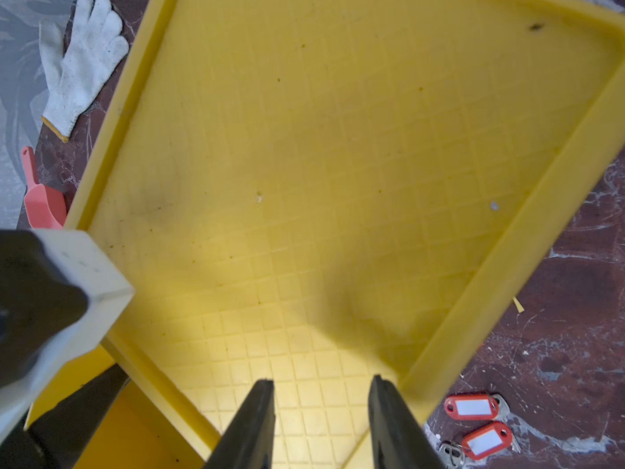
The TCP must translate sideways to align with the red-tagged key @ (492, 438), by seventeen centimetres right.
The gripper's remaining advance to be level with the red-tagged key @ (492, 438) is eleven centimetres.
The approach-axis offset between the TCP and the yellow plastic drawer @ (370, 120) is five centimetres.
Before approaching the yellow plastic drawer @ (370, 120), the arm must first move two centimetres right and seven centimetres up.
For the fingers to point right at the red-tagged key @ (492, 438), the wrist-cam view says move down.
